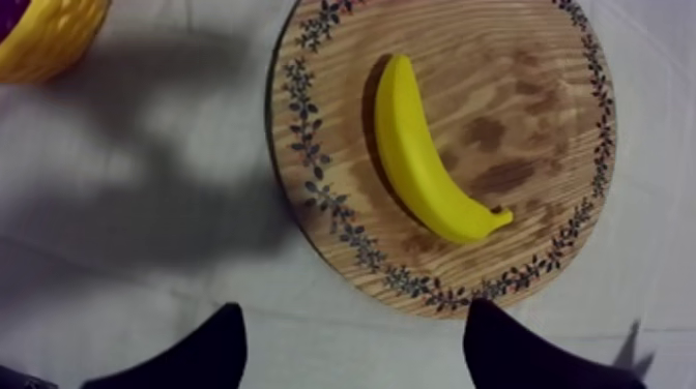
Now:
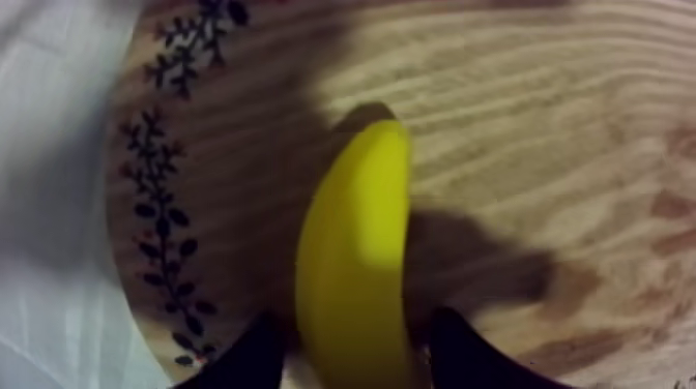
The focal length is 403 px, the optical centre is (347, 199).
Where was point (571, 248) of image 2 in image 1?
[483, 110]
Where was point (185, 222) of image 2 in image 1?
[316, 111]
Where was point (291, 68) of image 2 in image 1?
[358, 41]
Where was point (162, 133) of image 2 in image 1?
[304, 68]
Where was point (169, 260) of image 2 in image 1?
[306, 132]
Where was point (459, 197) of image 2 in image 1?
[429, 88]
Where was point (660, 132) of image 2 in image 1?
[507, 54]
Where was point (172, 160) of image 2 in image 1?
[309, 81]
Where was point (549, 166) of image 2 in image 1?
[461, 73]
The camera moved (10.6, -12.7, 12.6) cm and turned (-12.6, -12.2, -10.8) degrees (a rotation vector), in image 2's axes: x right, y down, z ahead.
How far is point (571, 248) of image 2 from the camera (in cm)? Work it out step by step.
Match in image 1: (483, 110)
Lens distortion: too large to triangulate
Depth ≈ 13.4 cm
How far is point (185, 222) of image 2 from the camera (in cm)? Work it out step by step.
Match in image 1: (316, 111)
Lens distortion: too large to triangulate
Depth ≈ 12.9 cm
